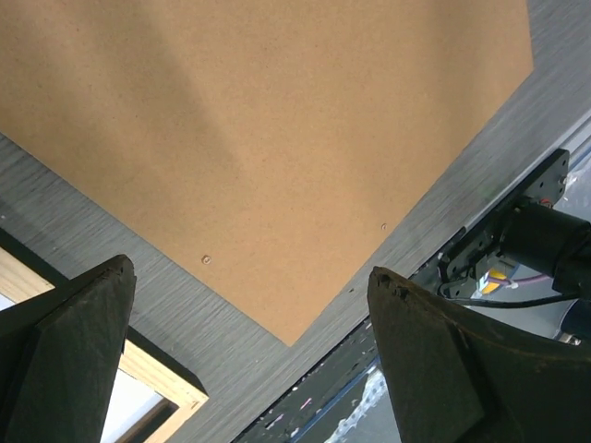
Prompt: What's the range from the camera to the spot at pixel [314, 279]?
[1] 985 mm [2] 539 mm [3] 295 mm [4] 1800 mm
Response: 3

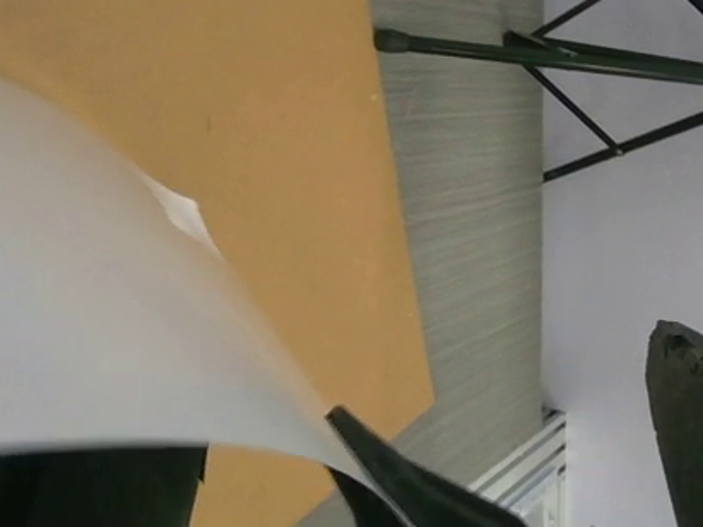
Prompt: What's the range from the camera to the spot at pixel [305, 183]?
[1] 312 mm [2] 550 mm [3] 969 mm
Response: 2

